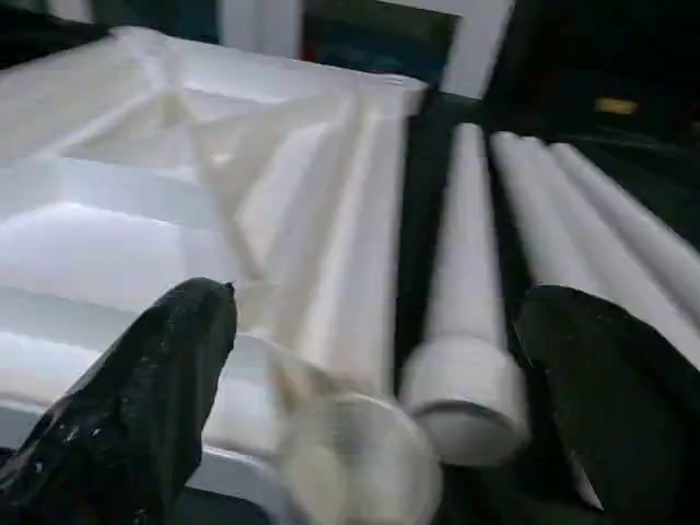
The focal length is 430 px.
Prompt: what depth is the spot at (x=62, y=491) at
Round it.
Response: 5 centimeters

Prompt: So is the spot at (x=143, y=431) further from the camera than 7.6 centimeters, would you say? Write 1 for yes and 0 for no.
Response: 0

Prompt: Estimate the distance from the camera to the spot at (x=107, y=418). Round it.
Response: 5 centimeters

